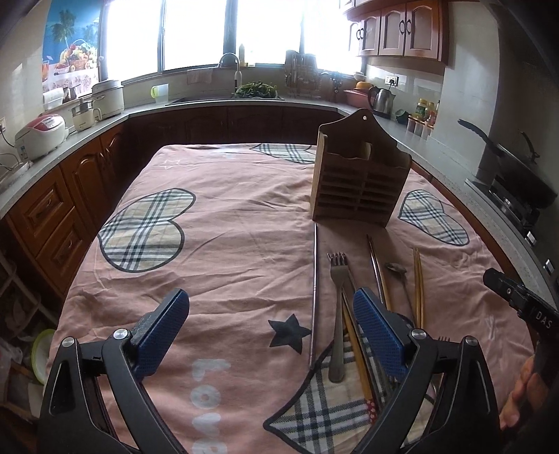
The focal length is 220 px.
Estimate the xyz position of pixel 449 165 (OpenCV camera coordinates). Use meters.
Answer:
(0.681, -0.243, 0.576)

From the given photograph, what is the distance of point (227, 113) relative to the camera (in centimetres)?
120.7

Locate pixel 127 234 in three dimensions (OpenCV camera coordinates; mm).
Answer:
(-223, 9, 288)

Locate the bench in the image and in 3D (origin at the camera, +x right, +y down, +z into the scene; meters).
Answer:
(216, 224), at (-0.080, -0.008, 0.323)

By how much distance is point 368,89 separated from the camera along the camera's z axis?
132.2cm

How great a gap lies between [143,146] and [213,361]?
154.1 centimetres

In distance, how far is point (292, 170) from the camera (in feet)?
1.576

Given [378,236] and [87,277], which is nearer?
[87,277]

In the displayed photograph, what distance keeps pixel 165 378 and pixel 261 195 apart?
32.7cm

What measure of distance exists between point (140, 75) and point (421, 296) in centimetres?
245.8

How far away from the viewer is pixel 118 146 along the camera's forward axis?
1.060m

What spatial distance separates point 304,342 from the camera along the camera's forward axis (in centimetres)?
19.4

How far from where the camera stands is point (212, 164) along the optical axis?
1.620ft

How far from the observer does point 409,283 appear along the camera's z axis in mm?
250

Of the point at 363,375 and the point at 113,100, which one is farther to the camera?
the point at 113,100

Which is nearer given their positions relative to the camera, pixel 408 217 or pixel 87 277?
pixel 87 277

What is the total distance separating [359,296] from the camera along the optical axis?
104 mm

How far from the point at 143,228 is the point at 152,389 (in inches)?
9.61
